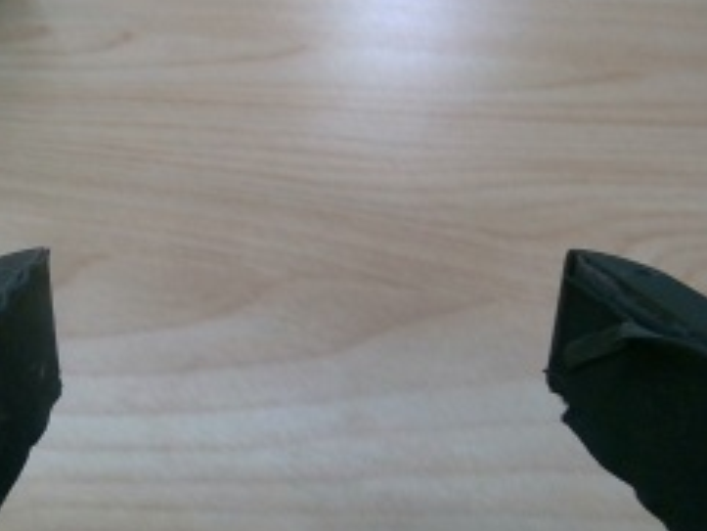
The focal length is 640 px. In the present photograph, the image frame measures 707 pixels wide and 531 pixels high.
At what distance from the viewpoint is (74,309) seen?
16.5cm

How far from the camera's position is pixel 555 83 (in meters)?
0.23

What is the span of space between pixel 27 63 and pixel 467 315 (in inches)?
6.83

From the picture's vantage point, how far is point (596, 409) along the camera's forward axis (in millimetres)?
92

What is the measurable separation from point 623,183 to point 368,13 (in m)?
0.11

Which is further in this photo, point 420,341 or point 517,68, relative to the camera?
point 517,68

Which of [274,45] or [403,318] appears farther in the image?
[274,45]

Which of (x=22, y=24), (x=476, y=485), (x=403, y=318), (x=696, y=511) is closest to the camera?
(x=696, y=511)

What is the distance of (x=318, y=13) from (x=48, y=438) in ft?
0.58

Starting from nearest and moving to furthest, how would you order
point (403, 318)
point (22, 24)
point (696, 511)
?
point (696, 511), point (403, 318), point (22, 24)

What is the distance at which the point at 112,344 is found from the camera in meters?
0.16

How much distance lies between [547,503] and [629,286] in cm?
8.4

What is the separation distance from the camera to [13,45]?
0.22 metres

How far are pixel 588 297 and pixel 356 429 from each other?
3.17 inches

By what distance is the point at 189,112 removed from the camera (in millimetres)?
206

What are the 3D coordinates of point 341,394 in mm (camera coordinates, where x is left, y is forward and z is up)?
(4, 161, -32)

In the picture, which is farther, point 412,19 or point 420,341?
point 412,19

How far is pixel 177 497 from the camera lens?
0.472ft

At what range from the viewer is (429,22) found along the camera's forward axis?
240 millimetres

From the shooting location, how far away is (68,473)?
5.64 inches

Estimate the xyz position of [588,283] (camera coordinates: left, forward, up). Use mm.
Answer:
(-31, 92, -2)

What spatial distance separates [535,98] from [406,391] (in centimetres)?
11.5

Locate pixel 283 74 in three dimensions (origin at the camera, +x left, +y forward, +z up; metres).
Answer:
(0.025, 0.219, 0.066)
